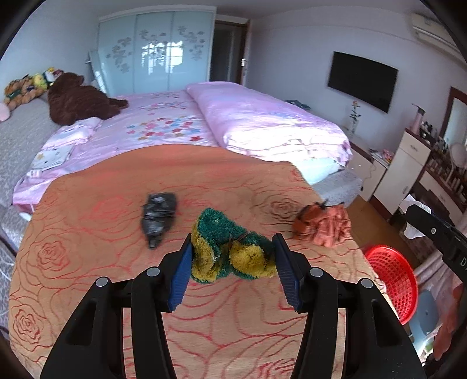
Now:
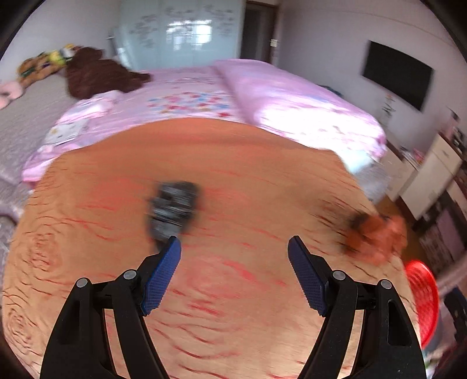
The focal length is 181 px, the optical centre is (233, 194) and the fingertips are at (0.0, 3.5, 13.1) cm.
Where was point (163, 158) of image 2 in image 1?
[147, 179]
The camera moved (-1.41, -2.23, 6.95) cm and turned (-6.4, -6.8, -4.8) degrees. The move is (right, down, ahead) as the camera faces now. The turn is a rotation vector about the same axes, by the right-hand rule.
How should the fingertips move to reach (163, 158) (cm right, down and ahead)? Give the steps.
Match in image 1: (147, 179)
Lens distortion: too large to triangulate
Depth ≈ 25.6 cm
Right of the camera ≈ -10.6 cm
Down from the camera ≈ -5.5 cm
Offset = (right, down, depth) - fingertips = (-10.6, -5.5, 25.6) - (0.0, 3.5, 13.1) = (-10.6, -9.0, 12.5) cm
Between the fingers? no
